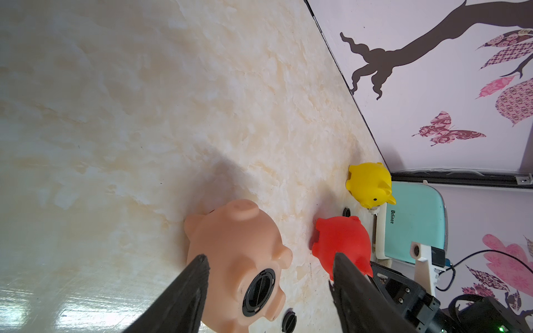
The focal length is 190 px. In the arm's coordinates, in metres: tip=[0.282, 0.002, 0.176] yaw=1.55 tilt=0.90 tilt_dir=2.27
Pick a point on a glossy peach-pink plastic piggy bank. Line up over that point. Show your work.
Glossy peach-pink plastic piggy bank: pixel (236, 235)
Spot straight below the gripper: (169, 215)
Gap right in the picture ≈ 0.032 m
Gap up in the picture ≈ -0.009 m
Picture right, in the arm's axes = (cos(yaw), sin(yaw)) = (cos(1.55), sin(1.55)) = (0.021, 1.000)
Picture up, in the arm's axes = (-sin(yaw), cos(yaw)) = (-1.000, 0.021)
Move = gap right × picture right + gap up × picture up = 0.032 × (0.021, 1.000) + (-0.009) × (-1.000, 0.021) = (0.010, 0.032) m
Target = tip + move = (0.282, 0.002) + (0.010, 0.032) = (0.292, 0.034) m
Distance to move = √(0.010² + 0.032²) = 0.034 m
Lined up before the move (within 0.02 m)? 0.034 ≥ 0.02, so no
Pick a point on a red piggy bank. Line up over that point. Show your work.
Red piggy bank: pixel (343, 236)
Spot straight below the gripper: (169, 215)
Gap right in the picture ≈ 0.285 m
Gap up in the picture ≈ -0.067 m
Picture right, in the arm's axes = (cos(yaw), sin(yaw)) = (cos(1.55), sin(1.55)) = (0.021, 1.000)
Picture up, in the arm's axes = (-sin(yaw), cos(yaw)) = (-1.000, 0.021)
Move = gap right × picture right + gap up × picture up = 0.285 × (0.021, 1.000) + (-0.067) × (-1.000, 0.021) = (0.073, 0.284) m
Target = tip + move = (0.282, 0.002) + (0.073, 0.284) = (0.355, 0.286) m
Distance to move = √(0.073² + 0.284²) = 0.293 m
Lined up before the move (within 0.02 m)? 0.293 ≥ 0.02, so no
